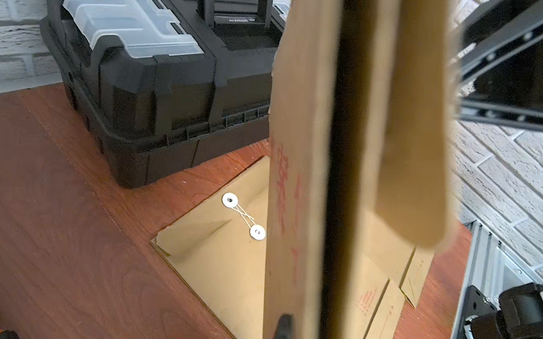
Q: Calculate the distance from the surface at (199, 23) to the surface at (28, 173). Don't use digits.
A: twenty-seven centimetres
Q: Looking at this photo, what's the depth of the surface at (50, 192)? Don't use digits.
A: thirty-seven centimetres
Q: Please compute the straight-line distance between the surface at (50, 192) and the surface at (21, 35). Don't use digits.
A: twenty-three centimetres
